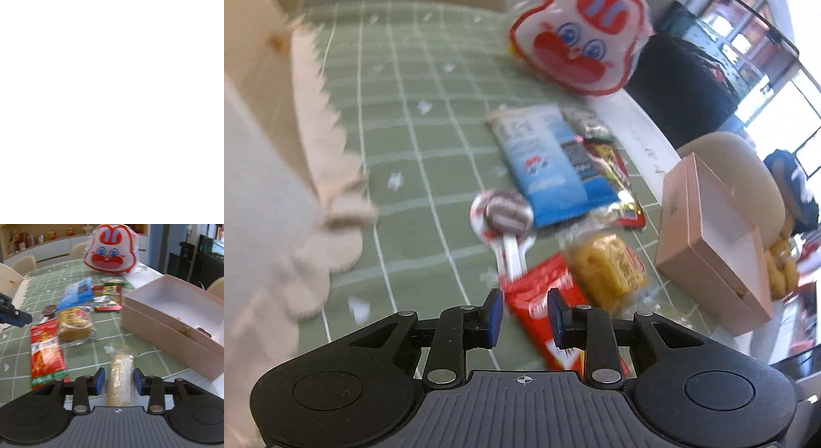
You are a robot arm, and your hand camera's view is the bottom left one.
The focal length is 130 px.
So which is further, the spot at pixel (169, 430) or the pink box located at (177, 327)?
The pink box located at (177, 327) is more distant.
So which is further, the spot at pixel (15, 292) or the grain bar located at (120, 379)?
The spot at pixel (15, 292) is more distant.
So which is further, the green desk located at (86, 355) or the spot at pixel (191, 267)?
The spot at pixel (191, 267) is more distant.
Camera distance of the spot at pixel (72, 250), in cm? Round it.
The spot at pixel (72, 250) sits about 86 cm away.
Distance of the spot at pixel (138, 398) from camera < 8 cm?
no
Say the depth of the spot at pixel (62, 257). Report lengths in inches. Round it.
Its depth is about 43 in.
